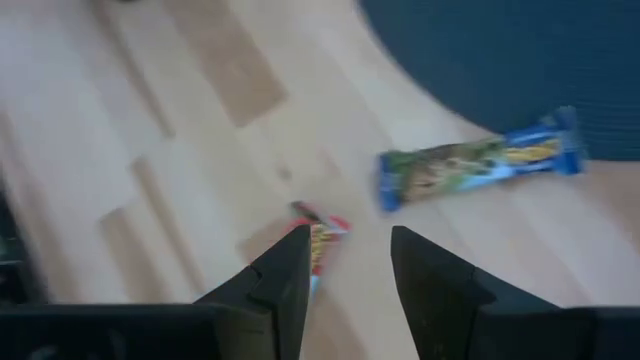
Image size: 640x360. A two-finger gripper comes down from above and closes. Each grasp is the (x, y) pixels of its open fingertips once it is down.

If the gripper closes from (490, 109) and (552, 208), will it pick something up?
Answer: Yes

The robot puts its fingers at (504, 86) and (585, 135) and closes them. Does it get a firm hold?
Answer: No

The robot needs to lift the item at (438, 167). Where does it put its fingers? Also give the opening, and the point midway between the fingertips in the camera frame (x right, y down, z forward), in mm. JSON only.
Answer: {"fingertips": [[465, 130], [489, 201]], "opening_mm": 51, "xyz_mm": [107, -12, 222]}

